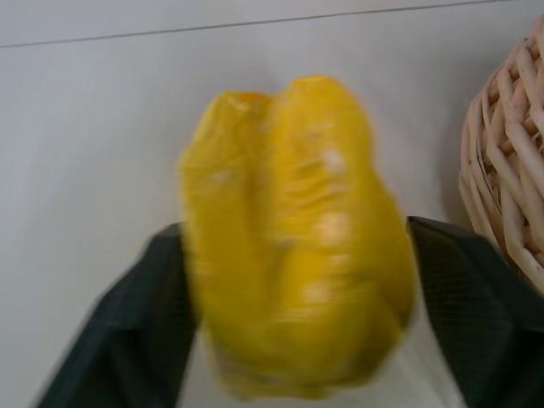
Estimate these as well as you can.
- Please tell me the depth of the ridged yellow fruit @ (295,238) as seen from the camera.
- 7.0 cm from the camera.
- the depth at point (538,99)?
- Estimated at 9.6 cm.
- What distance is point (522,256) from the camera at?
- I'd say 9.1 cm.
